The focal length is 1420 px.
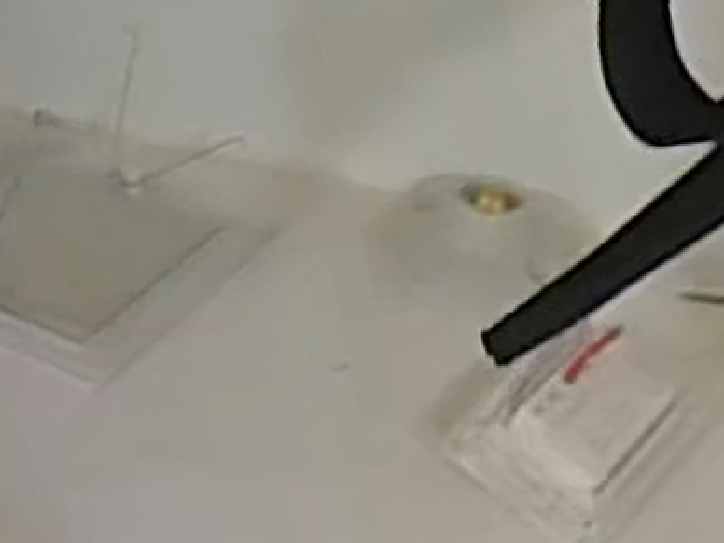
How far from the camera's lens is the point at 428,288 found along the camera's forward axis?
25.95 inches

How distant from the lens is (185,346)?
0.612 m

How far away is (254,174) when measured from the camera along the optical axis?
717 millimetres

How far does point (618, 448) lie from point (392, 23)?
0.259m

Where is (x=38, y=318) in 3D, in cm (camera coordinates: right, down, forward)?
(-13.9, 2.0, 60.2)

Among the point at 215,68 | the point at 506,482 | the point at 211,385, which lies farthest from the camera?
the point at 215,68

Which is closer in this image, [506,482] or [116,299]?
[506,482]

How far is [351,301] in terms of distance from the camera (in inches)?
25.74

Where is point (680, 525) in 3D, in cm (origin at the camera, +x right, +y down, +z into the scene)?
(11.3, 9.2, 53.6)

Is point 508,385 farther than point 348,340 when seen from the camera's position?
No

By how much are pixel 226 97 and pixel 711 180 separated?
16.10 inches

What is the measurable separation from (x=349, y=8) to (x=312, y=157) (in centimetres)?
7.5

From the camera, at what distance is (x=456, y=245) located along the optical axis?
68.2 cm

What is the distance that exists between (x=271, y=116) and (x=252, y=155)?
0.071 feet

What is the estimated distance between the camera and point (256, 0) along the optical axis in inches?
27.94

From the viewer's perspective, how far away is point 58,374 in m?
0.574

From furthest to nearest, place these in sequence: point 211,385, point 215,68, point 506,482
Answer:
1. point 215,68
2. point 211,385
3. point 506,482

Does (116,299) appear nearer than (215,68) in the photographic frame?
Yes

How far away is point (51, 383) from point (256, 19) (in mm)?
236

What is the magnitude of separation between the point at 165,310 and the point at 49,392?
83 mm

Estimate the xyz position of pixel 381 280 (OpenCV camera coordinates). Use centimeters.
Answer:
(0.8, 0.4, 66.5)

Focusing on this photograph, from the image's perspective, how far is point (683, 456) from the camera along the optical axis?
55.4cm

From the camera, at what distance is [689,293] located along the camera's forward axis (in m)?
0.690
